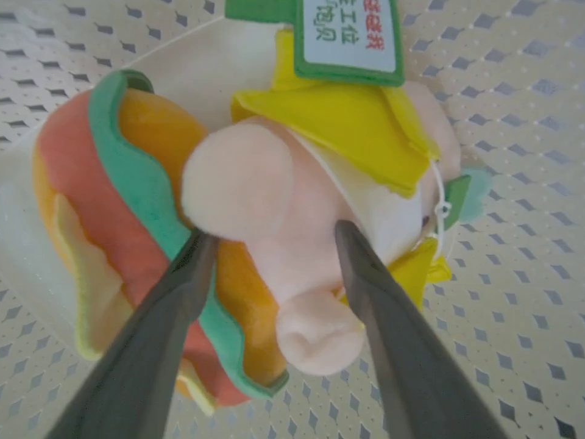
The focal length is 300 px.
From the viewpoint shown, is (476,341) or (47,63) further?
(476,341)

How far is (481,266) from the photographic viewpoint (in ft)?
0.516

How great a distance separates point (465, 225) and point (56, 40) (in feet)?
0.652

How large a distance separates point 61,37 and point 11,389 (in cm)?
17.6

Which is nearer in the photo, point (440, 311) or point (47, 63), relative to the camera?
point (47, 63)

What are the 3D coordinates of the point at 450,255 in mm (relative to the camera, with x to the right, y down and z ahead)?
(90, 21, 174)

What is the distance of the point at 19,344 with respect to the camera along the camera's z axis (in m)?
0.158

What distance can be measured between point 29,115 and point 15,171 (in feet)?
0.140

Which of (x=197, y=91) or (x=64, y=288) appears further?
(x=64, y=288)

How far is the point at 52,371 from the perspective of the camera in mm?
168

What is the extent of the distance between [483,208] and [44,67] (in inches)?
7.93

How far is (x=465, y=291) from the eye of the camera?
0.547 ft

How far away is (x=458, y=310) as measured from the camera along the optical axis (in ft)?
0.554

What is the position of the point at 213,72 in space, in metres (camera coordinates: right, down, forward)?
(-0.041, -0.076, 0.151)

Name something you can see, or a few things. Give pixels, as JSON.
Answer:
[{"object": "tag", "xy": [350, 37]}]

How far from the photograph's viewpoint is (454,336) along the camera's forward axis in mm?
168

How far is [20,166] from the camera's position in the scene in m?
0.160

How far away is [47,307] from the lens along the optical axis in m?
0.179
